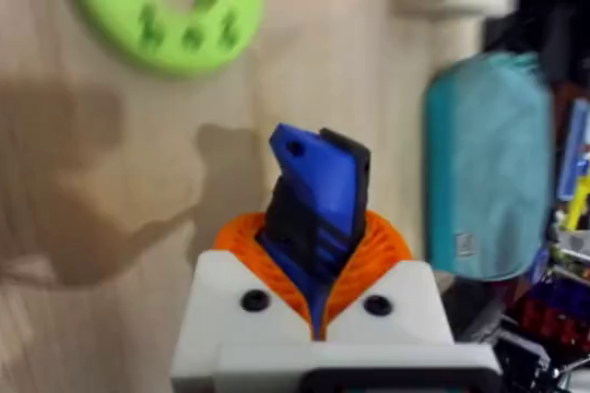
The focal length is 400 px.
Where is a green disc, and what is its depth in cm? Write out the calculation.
Position in the image: (185, 43)
Opposite edges: (108, 37), (251, 37)
Apparent size = 251 − 108 = 143 px
Actual size ≈ 6.5 cm
Distance = focal length × actual size / apparent size = 400 × 6.5 / 143 = 18.2 cm
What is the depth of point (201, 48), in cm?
17.9
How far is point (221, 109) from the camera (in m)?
0.22
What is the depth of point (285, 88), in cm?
24.6
